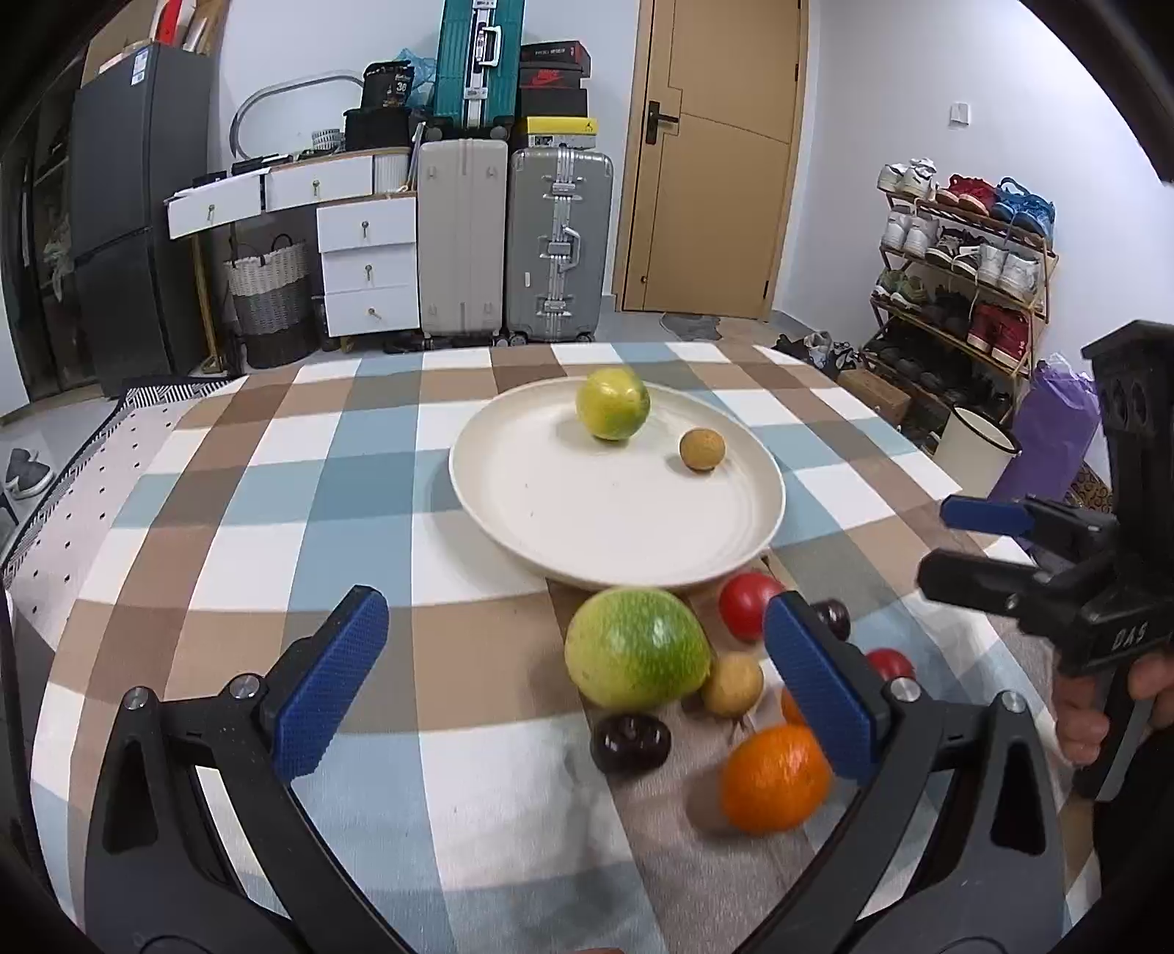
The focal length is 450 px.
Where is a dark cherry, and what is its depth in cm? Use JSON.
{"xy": [625, 743], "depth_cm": 12.6}
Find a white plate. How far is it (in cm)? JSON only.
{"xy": [596, 514], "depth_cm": 25.1}
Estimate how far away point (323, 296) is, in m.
1.382
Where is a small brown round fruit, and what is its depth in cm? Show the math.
Position in the image: (703, 448)
Endpoints: (679, 449), (725, 449)
Span in the image = 725 - 679 = 46 px
Physical span ~ 2.9 cm
Distance = focal length * physical span / span in the image = 450 * 2.9 / 46 = 28.4 cm
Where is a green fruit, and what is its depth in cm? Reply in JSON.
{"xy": [637, 650], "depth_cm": 13.7}
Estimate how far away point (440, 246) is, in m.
1.323
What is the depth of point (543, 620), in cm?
19.5
